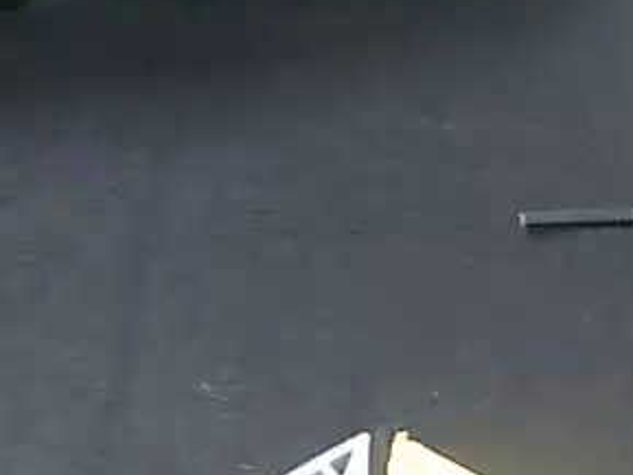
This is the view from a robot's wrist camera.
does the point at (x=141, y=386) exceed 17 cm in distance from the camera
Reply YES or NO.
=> YES.
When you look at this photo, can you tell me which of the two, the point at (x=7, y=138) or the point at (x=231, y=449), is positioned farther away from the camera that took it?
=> The point at (x=7, y=138), by depth.
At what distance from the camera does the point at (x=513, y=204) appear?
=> That's 32.6 cm.
